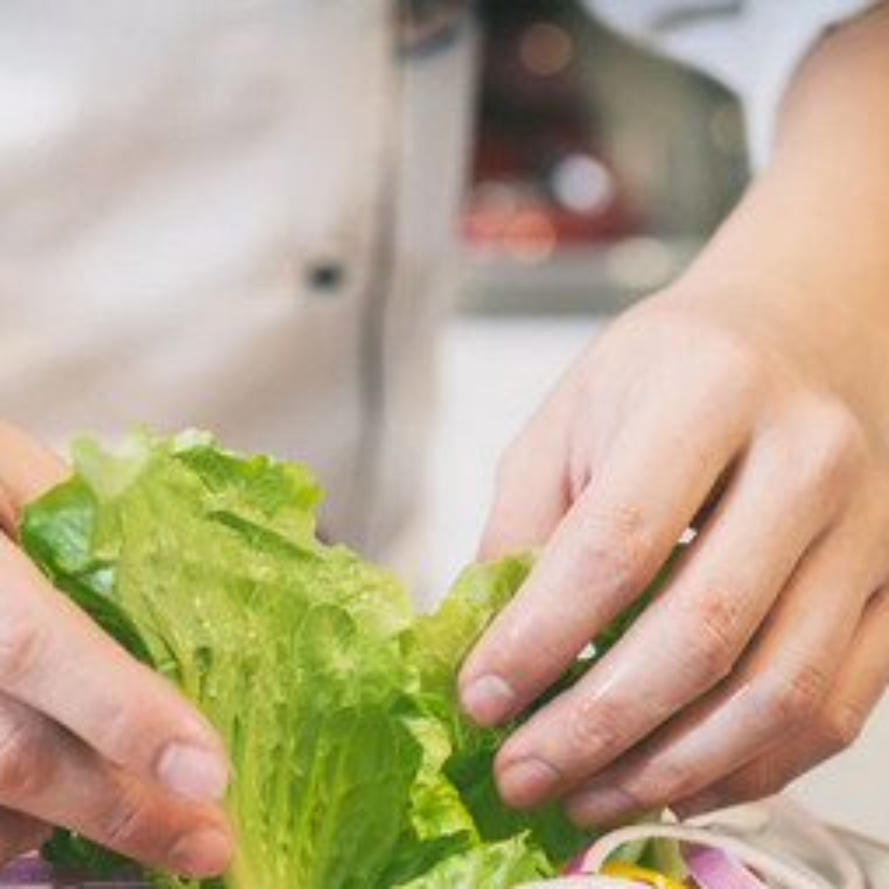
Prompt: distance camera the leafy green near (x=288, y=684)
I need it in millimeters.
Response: 553 mm

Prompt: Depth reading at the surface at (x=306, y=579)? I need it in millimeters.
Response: 551 mm

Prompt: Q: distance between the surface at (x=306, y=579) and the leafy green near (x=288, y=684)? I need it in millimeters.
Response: 22 mm

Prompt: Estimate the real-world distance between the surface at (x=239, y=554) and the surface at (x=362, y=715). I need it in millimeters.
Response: 48 mm

